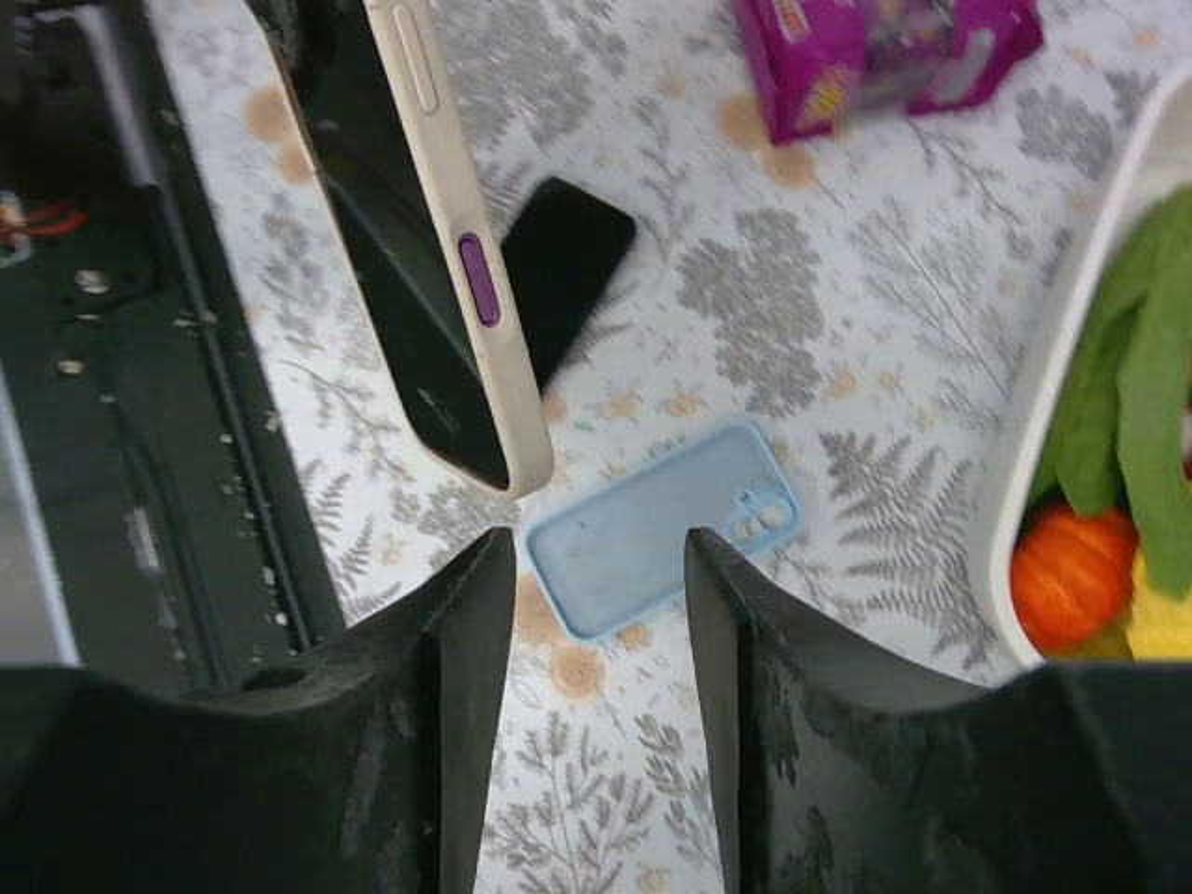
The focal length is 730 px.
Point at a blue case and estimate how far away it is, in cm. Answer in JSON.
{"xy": [606, 554], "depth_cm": 42.0}
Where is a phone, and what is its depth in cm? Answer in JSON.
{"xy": [382, 120], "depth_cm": 13.8}
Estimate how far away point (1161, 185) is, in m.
0.424
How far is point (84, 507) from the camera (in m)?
0.429
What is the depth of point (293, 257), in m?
0.451
